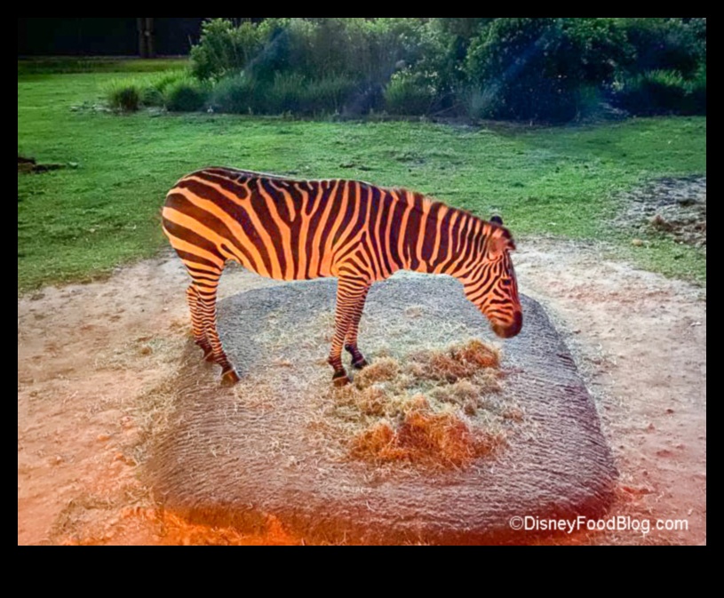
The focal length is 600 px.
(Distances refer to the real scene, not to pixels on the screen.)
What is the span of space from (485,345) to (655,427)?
1.24 m

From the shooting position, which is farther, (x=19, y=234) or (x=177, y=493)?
(x=19, y=234)

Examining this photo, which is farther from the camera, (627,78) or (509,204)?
(627,78)

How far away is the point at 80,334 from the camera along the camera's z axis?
527cm

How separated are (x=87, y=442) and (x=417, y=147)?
601 centimetres

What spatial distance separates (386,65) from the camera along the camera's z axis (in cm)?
880

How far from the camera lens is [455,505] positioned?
10.2 ft

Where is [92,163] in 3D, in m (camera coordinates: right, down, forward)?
(-3.28, -1.64, 7.36)

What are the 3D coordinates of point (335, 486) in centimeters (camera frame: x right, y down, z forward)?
(-14, 99, 321)

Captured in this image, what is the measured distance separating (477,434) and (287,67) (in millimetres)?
6217

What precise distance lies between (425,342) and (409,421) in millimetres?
1113

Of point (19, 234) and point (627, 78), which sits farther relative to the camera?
point (627, 78)

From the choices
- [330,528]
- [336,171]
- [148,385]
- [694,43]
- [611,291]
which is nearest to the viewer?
[330,528]

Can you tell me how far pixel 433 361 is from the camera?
4301 millimetres

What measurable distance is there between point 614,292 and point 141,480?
4634 millimetres

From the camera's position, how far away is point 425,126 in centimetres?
888

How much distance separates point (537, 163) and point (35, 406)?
6864mm

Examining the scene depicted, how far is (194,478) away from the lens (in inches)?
132

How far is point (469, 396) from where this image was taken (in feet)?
12.9

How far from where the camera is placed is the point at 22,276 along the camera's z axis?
625 centimetres

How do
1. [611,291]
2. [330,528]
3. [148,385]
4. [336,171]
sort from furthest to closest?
[336,171], [611,291], [148,385], [330,528]

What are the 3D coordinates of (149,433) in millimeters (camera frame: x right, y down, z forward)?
(-1379, 871, 3926)

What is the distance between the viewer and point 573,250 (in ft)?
22.6
